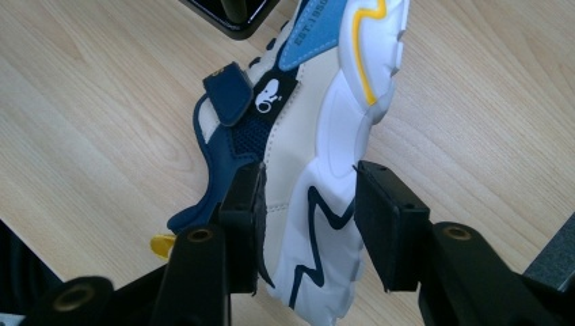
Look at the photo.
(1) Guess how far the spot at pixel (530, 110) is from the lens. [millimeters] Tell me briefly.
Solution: The spot at pixel (530, 110) is at a depth of 210 millimeters.
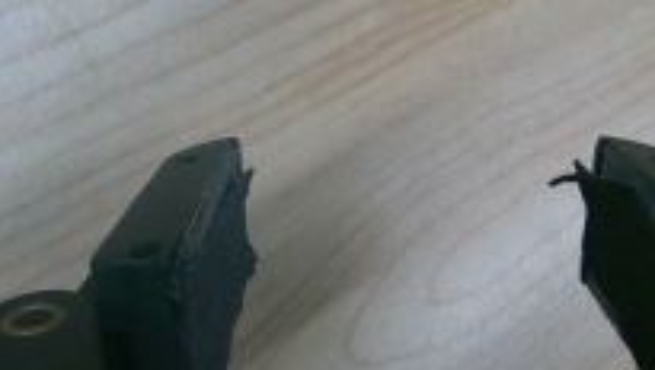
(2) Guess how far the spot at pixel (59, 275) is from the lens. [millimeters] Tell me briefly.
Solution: The spot at pixel (59, 275) is at a depth of 132 millimeters.
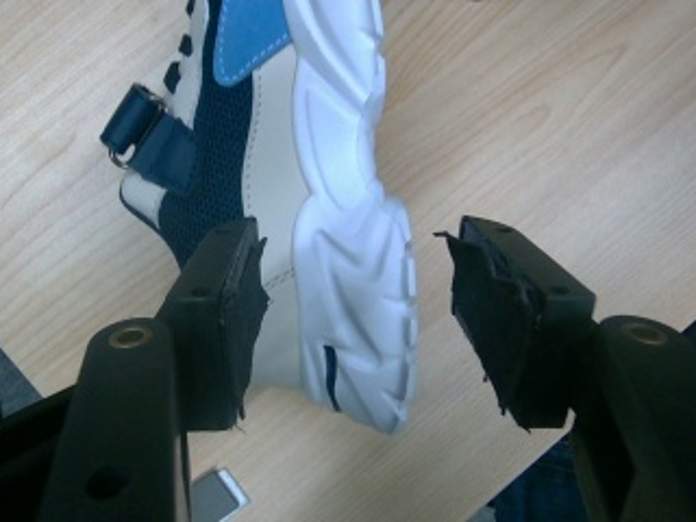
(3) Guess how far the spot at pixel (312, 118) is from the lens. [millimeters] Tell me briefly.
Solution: The spot at pixel (312, 118) is at a depth of 140 millimeters.
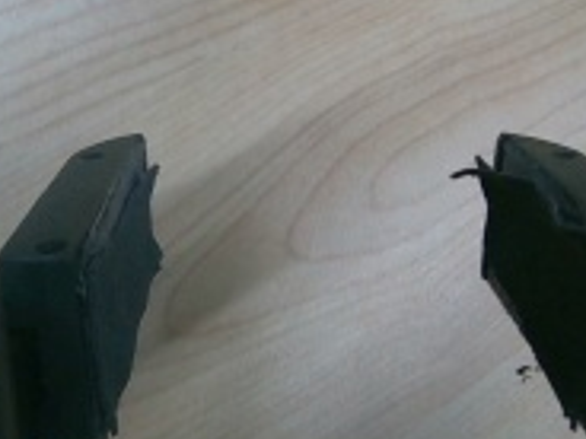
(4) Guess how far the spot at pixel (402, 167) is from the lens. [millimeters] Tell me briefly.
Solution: The spot at pixel (402, 167) is at a depth of 156 millimeters.
